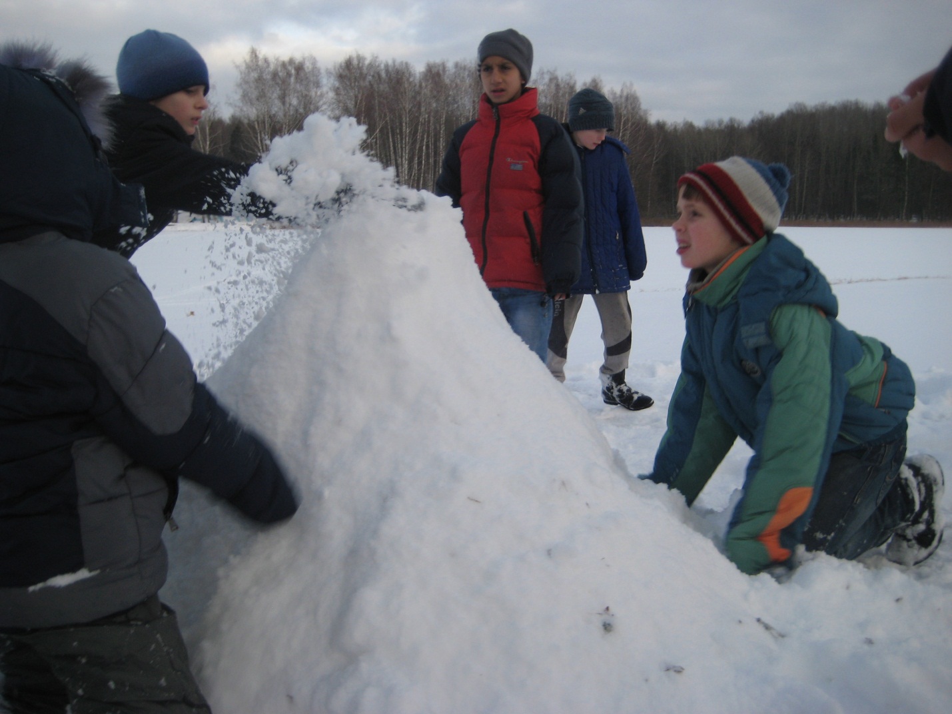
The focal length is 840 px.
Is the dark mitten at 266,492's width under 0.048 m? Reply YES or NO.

NO

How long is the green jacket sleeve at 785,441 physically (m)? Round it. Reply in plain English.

Probably 0.5 m.

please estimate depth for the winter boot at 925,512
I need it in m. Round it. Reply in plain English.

It's about 1.6 m away.

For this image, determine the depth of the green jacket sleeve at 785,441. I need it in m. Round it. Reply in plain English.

It's 1.4 m away.

